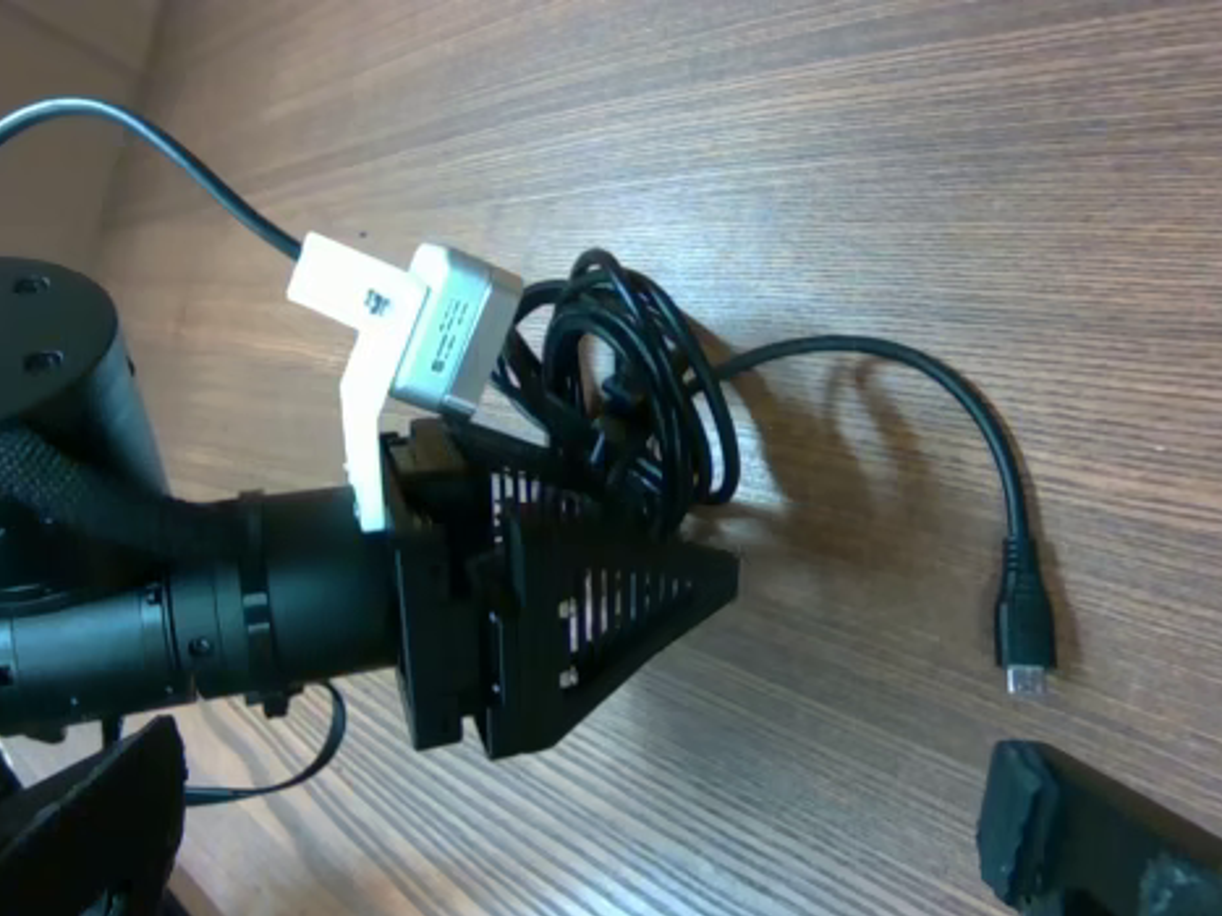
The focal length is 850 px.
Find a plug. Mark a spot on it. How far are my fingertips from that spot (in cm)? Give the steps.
Where the fingertips would meet: at (594, 780), depth: about 9.5 cm
Plug: at (1027, 645), depth: about 23.7 cm
Ahead = object depth - fingertip depth = 23.7 - 9.5 = 14.2 cm
Right of the fingertips: about 12.1 cm
Down from the fingertips: about 1.5 cm
Straight-line distance = sqrt(ahead^2 + right^2 + down^2) = sqrt(14.2^2 + 12.1^2 + 1.5^2) = 18.7 cm
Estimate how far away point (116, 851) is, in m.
0.082
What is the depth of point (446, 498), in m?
0.238
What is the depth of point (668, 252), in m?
0.364
